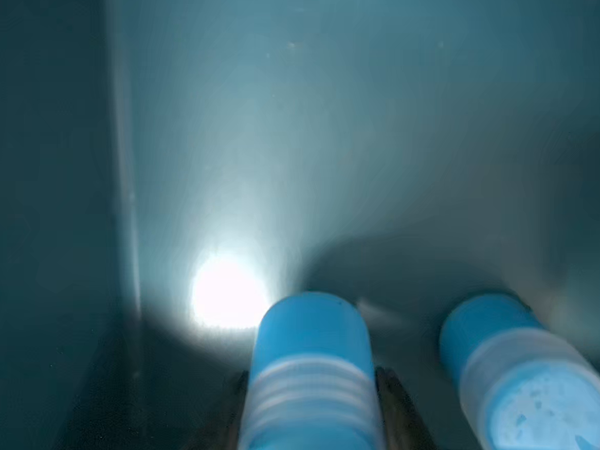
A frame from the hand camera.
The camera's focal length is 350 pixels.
Does the blue-lidded paint can at (311, 441) lie closer than 5.4 centimeters to the tips of the claw?

yes

